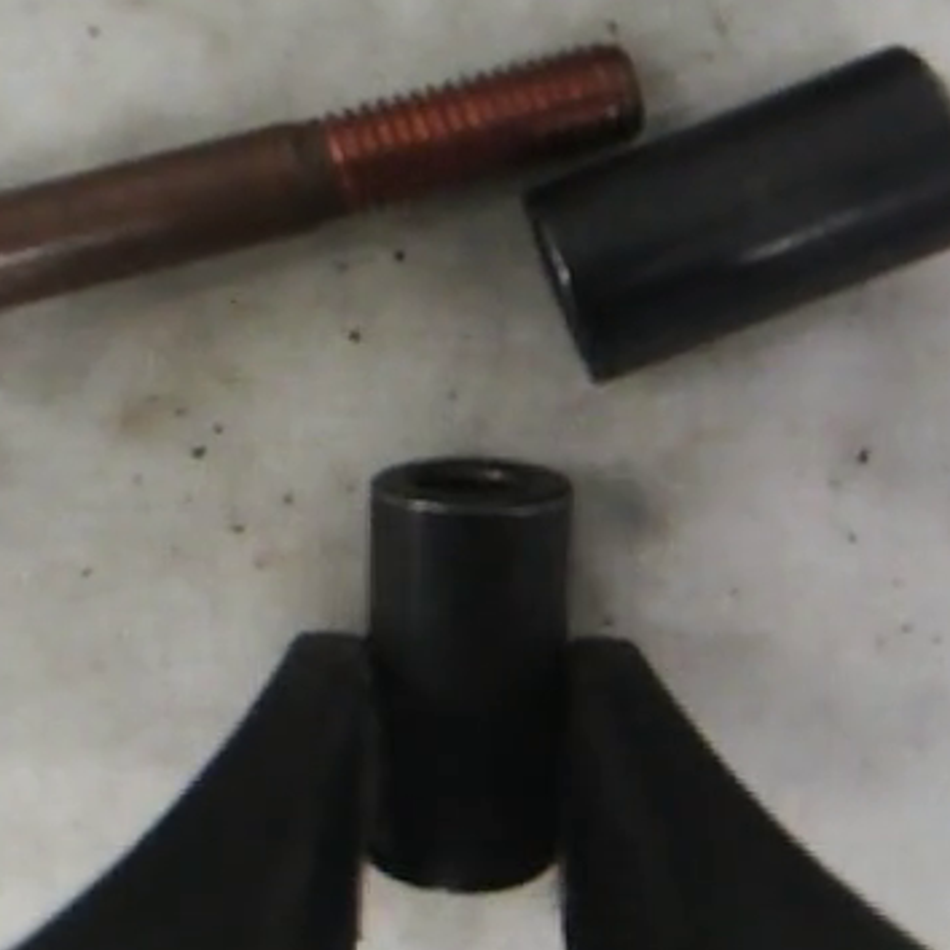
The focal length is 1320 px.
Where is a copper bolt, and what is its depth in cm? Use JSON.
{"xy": [183, 218], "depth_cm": 11.0}
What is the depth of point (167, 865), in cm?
7.8
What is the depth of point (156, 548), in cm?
12.5
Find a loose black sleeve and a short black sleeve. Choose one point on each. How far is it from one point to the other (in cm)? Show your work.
Loose black sleeve: at (760, 213), depth ≈ 10.5 cm
Short black sleeve: at (470, 540), depth ≈ 10.4 cm
Gap in the image plane ≈ 3.4 cm
Depth gap = 10.5 − 10.4 = 0.1 cm
Straight-line distance = √(gap in the image plane² + depth gap²) = √(3.4² + 0.1²) = 3.4 cm
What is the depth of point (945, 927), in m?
0.132
